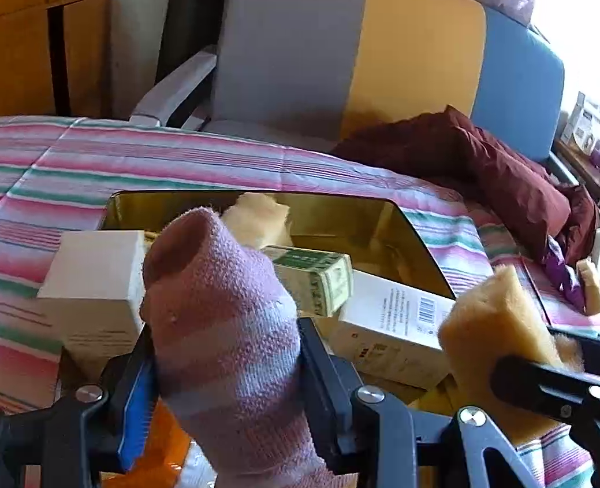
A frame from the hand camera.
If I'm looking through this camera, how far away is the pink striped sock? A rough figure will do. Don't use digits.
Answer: Three inches
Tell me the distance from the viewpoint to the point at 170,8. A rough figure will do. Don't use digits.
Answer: Thirty-one inches
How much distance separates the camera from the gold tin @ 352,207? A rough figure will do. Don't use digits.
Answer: Thirteen inches
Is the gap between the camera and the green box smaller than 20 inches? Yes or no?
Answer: Yes
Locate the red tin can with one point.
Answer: Red tin can not found
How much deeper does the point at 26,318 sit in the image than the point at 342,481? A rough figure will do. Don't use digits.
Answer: Four inches
